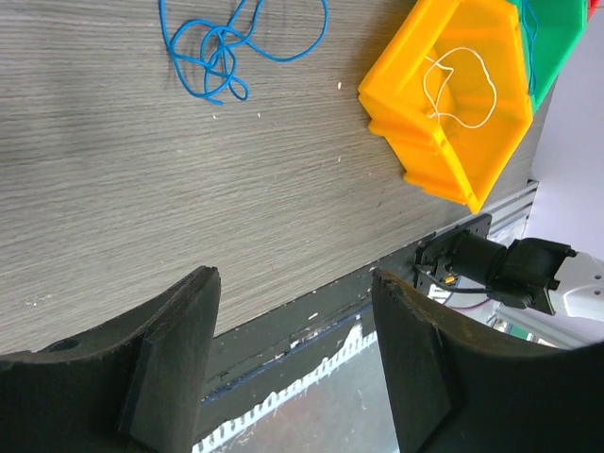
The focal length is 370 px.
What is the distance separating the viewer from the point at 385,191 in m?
0.39

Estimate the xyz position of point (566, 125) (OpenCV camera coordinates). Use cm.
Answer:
(45.6, -17.7, 63.3)

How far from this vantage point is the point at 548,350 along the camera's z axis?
0.06 metres

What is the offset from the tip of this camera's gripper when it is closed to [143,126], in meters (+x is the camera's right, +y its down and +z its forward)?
(-0.088, -0.076, 0.062)

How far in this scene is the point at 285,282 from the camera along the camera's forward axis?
0.34 meters

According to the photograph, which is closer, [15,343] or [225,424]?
[15,343]

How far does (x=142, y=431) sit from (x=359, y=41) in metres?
0.30

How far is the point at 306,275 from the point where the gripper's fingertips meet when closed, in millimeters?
205

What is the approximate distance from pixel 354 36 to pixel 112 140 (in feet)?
0.65

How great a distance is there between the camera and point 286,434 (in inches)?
16.56

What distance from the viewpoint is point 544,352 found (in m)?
0.06

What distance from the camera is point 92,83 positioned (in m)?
0.19

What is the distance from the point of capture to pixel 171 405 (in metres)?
0.09

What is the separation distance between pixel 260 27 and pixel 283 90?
4.3cm

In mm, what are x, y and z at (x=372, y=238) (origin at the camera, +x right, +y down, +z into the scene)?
(76, 11, 404)

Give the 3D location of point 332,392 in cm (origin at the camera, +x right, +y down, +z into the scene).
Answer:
(3.7, 20.4, 45.9)

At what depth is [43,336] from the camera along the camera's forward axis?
21.4 cm

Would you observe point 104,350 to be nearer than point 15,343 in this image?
Yes

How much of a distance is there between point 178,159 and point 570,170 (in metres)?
0.71

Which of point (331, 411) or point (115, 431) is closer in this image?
point (115, 431)

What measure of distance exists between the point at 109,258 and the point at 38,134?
79mm

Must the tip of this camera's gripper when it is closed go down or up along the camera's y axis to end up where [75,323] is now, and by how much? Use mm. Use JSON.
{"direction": "down", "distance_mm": 40}

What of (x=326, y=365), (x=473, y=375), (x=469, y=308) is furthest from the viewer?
(x=469, y=308)

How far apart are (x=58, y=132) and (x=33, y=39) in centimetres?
4.2

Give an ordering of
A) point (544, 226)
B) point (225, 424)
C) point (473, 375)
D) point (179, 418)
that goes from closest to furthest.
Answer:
point (473, 375)
point (179, 418)
point (225, 424)
point (544, 226)

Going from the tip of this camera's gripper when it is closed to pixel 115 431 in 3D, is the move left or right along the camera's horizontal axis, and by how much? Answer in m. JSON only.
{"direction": "left", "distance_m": 0.031}

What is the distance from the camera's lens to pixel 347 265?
1.280 feet
